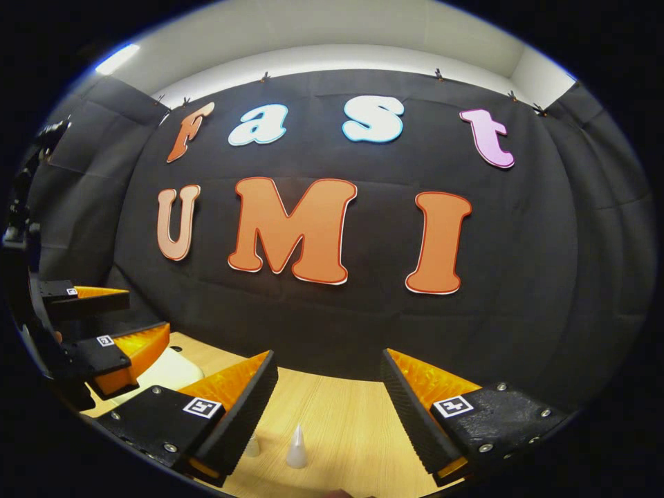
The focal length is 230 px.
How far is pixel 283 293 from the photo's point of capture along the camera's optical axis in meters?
0.61

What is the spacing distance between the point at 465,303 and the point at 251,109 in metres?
1.04

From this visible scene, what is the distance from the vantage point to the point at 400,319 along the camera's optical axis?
557 mm

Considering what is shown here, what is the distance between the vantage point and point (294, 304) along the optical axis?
0.60 meters

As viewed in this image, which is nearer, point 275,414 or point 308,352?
point 275,414

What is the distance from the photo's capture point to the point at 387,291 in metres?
0.56

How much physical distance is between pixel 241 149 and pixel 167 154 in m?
0.46

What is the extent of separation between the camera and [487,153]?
508 millimetres

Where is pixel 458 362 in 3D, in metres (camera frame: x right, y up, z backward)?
(0.399, -0.397, -0.529)

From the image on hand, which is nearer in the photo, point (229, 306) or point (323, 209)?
point (323, 209)

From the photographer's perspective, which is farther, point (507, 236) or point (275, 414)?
point (507, 236)

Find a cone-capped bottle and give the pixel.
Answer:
[297, 446]

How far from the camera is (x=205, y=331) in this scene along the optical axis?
0.68 m

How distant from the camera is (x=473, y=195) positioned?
1.717 feet

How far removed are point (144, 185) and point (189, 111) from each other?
18.60 inches

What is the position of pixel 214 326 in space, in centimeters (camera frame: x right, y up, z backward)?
(-41.1, -30.5, -66.6)

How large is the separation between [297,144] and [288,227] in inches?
11.64

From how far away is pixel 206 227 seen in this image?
0.65 meters
